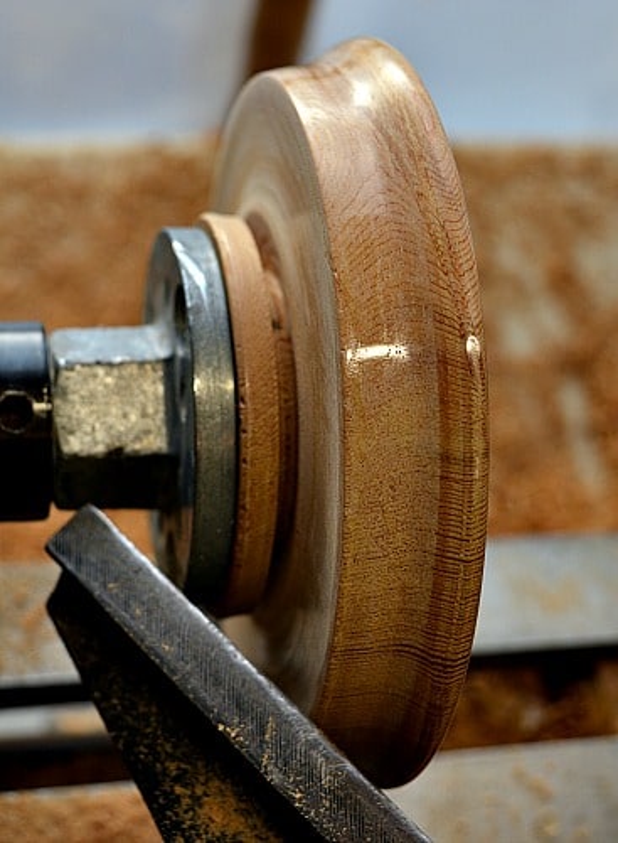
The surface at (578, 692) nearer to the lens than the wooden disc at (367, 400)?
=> no
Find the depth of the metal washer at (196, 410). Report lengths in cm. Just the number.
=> 42.6
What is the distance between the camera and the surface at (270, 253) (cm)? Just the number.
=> 44.6
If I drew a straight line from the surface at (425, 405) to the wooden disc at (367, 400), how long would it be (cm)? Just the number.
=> 1.1
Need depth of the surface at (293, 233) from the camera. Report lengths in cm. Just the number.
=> 42.5
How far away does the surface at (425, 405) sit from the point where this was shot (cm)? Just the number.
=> 38.3
